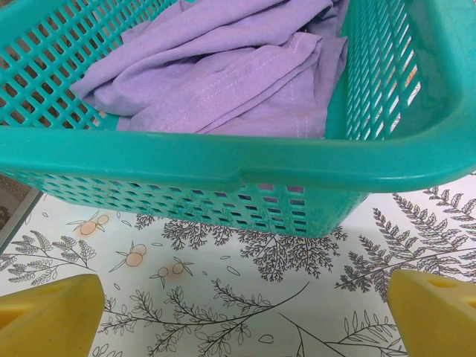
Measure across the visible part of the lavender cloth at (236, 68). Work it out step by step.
Physical size ≈ 19.6 cm
Edges: (88, 68), (343, 68)
Apparent size = 343 - 88 = 255 px
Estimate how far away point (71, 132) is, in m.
0.098
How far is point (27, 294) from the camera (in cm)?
7.6
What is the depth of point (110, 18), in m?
0.260
